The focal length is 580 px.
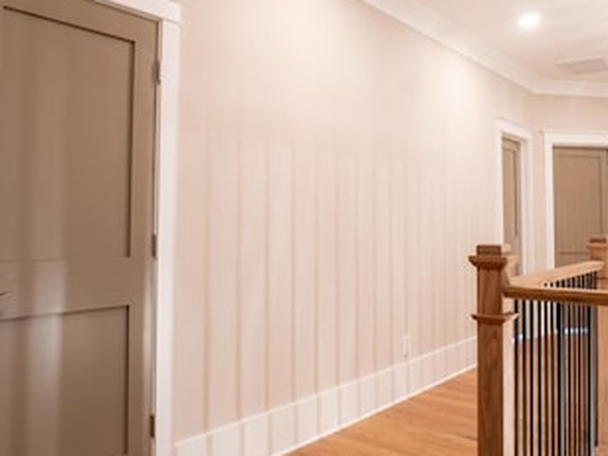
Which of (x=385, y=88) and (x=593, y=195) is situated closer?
(x=385, y=88)

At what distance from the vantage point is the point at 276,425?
10.1 ft

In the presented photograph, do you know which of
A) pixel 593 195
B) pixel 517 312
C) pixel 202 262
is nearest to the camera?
pixel 517 312

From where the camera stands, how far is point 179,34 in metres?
2.57

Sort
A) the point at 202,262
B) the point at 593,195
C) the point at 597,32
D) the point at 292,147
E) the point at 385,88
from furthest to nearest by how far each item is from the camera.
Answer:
the point at 593,195 > the point at 597,32 > the point at 385,88 > the point at 292,147 > the point at 202,262

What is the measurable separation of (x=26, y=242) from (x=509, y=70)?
16.5 feet

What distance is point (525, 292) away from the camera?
1996 millimetres

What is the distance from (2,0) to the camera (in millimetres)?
2000

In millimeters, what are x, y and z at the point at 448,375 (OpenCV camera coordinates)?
(1142, 1151, 4650)

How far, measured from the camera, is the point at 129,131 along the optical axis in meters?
2.40

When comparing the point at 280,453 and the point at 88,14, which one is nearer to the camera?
the point at 88,14

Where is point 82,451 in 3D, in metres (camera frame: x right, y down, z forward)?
(-0.86, 0.85, 2.29)

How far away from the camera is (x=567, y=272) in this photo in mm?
2656

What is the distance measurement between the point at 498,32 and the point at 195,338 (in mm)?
3706

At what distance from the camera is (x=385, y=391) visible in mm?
3892

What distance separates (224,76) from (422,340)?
2557 millimetres

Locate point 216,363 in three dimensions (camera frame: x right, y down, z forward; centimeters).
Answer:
(-41, 63, 277)

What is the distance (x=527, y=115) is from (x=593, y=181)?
1193 millimetres

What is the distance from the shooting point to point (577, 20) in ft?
14.7

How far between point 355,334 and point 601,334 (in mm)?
1388

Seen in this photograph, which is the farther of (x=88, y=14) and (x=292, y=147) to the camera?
(x=292, y=147)

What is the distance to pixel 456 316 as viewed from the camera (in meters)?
4.82

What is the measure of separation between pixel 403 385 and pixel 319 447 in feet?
3.44
